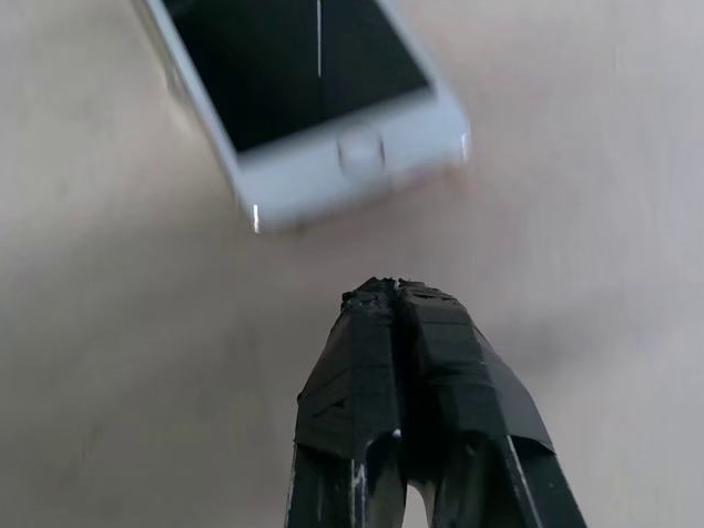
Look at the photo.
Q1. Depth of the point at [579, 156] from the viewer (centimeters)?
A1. It's roughly 12.2 cm from the lens.

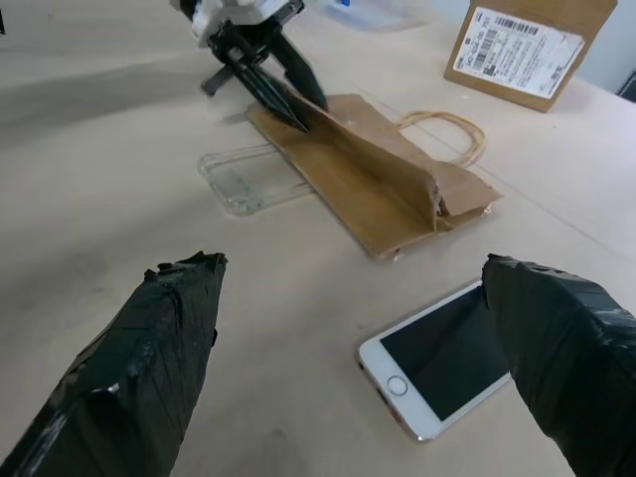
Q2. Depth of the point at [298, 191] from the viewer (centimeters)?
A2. It's roughly 28.0 cm from the lens.

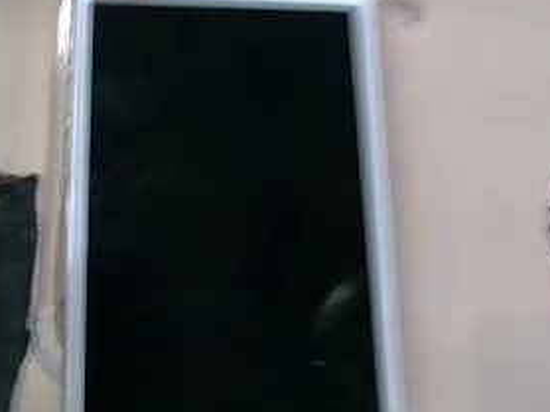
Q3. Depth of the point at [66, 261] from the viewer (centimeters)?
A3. It's roughly 13.0 cm from the lens.

